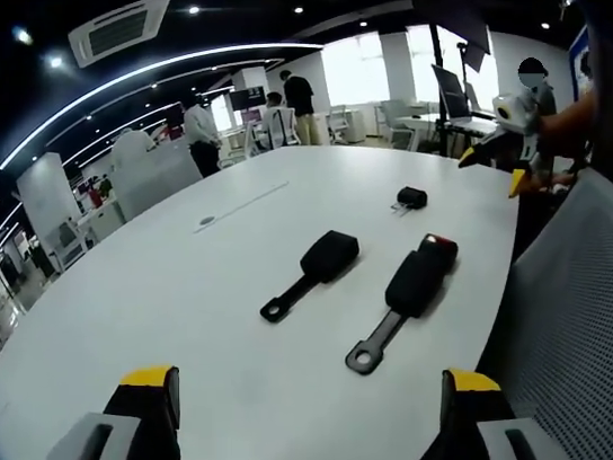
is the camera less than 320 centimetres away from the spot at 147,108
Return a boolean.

False

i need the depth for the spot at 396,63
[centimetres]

352.5 centimetres

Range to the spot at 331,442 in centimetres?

13.2 centimetres

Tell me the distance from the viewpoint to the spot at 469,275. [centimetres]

25.0 centimetres

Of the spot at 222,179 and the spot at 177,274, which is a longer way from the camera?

The spot at 222,179

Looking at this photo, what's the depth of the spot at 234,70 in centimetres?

507.7 centimetres

